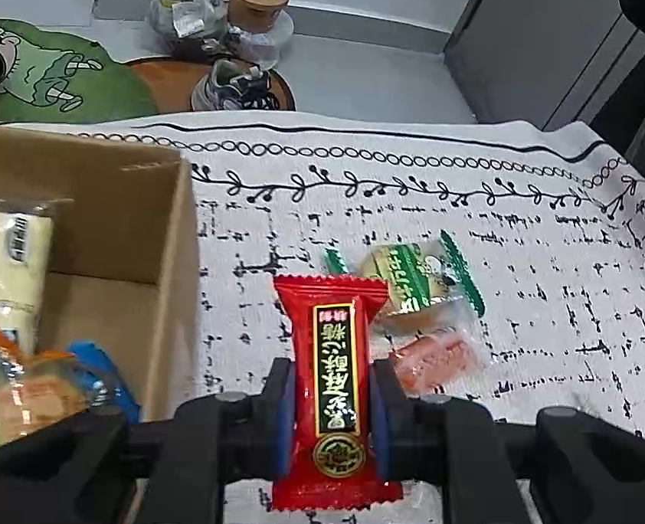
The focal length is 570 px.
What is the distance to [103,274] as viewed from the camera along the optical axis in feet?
0.90

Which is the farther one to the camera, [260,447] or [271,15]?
[271,15]

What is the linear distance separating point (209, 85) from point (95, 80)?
9.73 inches

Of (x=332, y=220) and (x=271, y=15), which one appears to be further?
(x=271, y=15)

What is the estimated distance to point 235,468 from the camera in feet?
0.32

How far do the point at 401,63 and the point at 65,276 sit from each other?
126.6 cm

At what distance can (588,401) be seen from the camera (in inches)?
12.21

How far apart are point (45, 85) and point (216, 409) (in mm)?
1077

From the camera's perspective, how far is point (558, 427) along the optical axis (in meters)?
0.09

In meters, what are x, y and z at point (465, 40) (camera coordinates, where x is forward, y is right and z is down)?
(1.376, 0.372, -0.576)

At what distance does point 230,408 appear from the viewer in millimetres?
104

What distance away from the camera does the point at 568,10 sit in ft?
3.37

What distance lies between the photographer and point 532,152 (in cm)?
44.8

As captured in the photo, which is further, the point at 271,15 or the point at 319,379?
the point at 271,15

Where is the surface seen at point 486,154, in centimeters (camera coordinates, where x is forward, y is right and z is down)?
(42.1, 12.6, -8.2)

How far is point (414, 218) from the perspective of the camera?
14.07 inches

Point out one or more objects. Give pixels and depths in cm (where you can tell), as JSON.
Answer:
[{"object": "green-trimmed pastry packet", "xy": [409, 278], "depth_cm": 31.1}, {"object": "orange-and-blue packet", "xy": [49, 393], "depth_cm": 19.1}, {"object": "cardboard box", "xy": [179, 278]}, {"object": "orange packet", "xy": [436, 358], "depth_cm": 28.8}, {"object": "red snack packet", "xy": [334, 393], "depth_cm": 13.4}, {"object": "long pale bar", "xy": [7, 270], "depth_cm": 21.3}]

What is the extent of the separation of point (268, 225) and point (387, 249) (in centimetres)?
7.0
